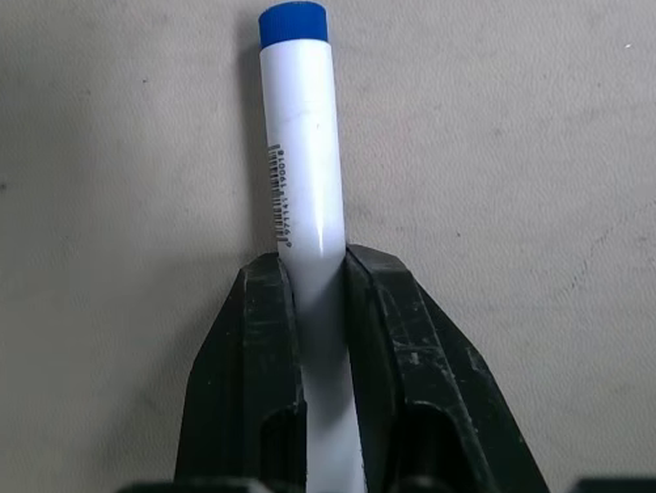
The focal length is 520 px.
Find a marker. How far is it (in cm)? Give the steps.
Position in the image: (300, 142)
Opposite edges: (280, 259), (344, 254)
Size in pixels = sqrt((344 - 280)^2 + (259 - 254)^2) = 64 px
Physical size: about 1.1 cm
Depth = focal length * physical size / size in pixels = 520 * 1.1 / 64 = 8.9 cm
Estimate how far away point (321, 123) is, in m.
0.097
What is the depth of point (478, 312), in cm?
10.8
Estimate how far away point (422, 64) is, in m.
0.109
